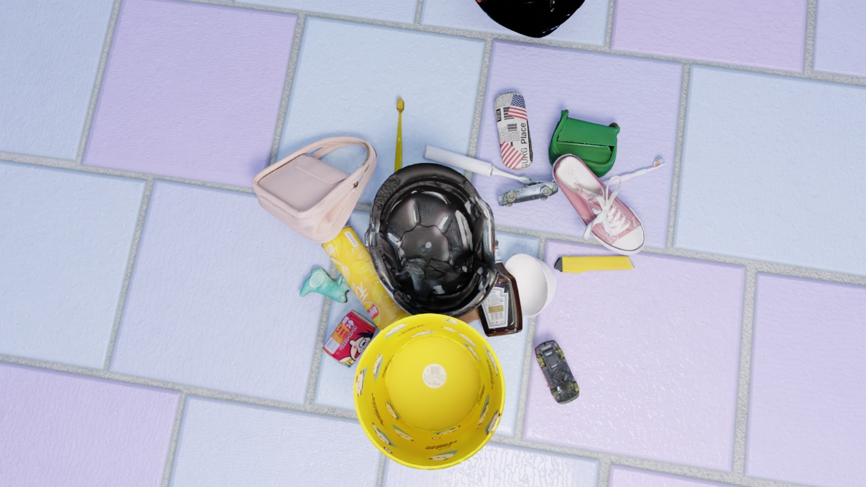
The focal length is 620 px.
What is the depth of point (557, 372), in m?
1.13
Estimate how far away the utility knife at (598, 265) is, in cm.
119.6
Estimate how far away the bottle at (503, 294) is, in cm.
115.8
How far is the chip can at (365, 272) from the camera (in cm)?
116.5
